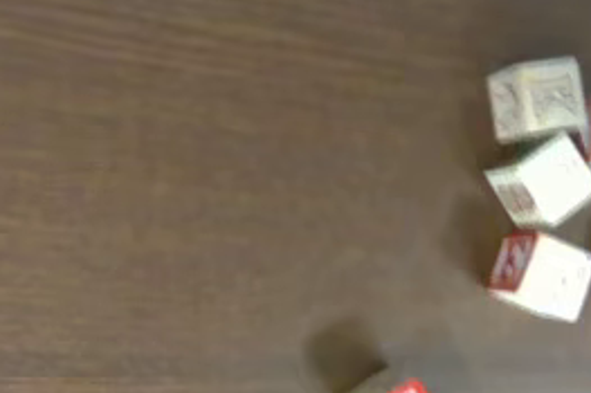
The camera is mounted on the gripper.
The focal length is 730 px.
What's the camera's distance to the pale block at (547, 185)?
The depth is 320mm.
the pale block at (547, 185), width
38mm
